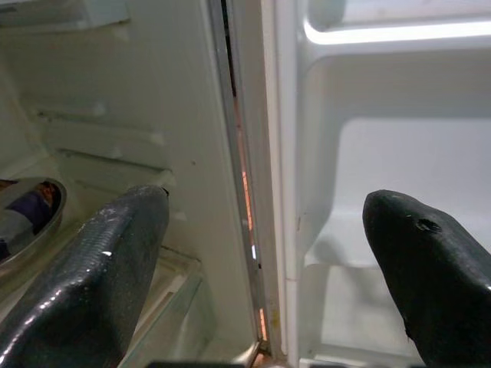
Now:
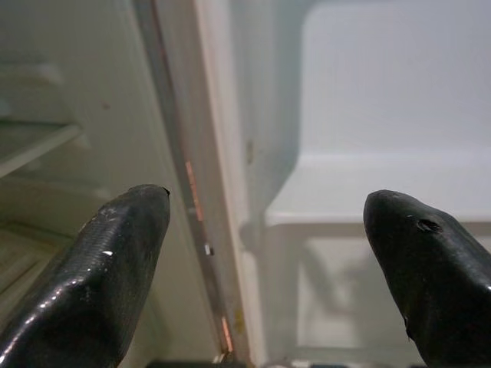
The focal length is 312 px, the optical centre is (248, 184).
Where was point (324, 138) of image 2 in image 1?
[350, 201]
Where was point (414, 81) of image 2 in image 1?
[419, 172]
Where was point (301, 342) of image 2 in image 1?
[324, 340]
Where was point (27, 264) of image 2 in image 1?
hidden
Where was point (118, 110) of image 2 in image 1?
[202, 166]
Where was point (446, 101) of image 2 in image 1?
[443, 186]
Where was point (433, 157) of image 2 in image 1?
hidden
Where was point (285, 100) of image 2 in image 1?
[324, 177]
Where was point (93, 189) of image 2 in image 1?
[174, 212]
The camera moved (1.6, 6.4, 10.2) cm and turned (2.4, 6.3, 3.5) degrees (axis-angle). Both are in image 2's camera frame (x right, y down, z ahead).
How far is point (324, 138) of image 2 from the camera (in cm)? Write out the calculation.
Same point in image 1: (350, 201)
Lens distortion: small
Corrected for the turn = (350, 201) rotated by (-2.4, -6.3, -3.5) degrees = (315, 208)
Parallax in y = 208 − 138 = 70 px
Pixels from centre = 208 − 184 = 24 px
Depth = (focal length × move down − pixels from centre × move ahead) ÷ parallax = (312 × 6.4 − 24 × 10.2) ÷ 70 = (1996.8 − 244.8) ÷ 70 = 1752 ÷ 70 = 25.0 cm
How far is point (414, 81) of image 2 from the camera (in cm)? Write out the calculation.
Same point in image 1: (419, 172)
Lens distortion: small
Corrected for the turn = (419, 172) rotated by (-2.4, -6.3, -3.5) degrees = (376, 177)
Parallax in y = 177 − 81 = 96 px
Pixels from centre = 177 − 184 = -7 px
Depth = (focal length × move down − pixels from centre × move ahead) ÷ parallax = (312 × 6.4 − (-7) × 10.2) ÷ 96 = (1996.8 − (-71.4)) ÷ 96 = 2068.2 ÷ 96 = 21.5 cm
